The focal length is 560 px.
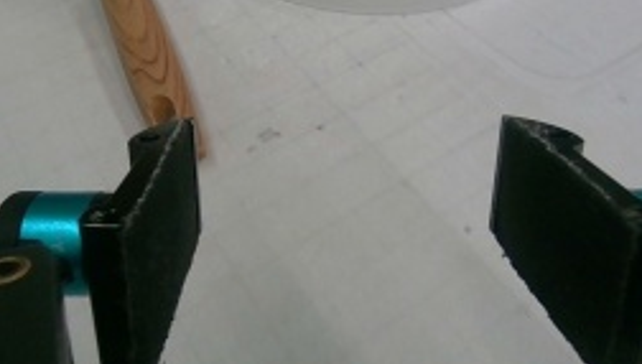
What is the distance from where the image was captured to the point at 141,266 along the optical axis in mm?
75

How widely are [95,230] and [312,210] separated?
5.34 inches

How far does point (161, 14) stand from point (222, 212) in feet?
0.389

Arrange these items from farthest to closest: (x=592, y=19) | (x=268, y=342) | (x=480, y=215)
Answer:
(x=592, y=19)
(x=480, y=215)
(x=268, y=342)

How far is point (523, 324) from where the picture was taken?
18.2 cm

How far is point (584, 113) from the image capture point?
0.761ft

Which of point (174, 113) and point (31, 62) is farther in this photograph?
point (31, 62)

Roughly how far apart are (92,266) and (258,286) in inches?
4.65

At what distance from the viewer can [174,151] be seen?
0.092 metres

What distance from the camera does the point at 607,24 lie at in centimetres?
26.4

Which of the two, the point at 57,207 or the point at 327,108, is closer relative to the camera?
the point at 57,207

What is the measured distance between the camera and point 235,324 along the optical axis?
0.178m

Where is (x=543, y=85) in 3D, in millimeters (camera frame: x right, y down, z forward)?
(95, -42, 240)

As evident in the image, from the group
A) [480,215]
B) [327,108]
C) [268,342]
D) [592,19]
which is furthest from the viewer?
[592,19]

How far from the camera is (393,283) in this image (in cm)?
18.8

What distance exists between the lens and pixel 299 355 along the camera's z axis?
0.572 feet

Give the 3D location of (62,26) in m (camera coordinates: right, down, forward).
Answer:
(-0.124, -0.075, 0.254)

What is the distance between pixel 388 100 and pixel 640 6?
0.468 feet

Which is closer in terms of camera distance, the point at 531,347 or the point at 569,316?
the point at 569,316

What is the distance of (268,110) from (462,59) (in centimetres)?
9.0

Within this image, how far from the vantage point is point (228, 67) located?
0.793 feet

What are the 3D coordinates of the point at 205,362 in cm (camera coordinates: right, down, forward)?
(-3.5, 5.5, 17.1)

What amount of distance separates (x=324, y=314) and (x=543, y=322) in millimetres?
69
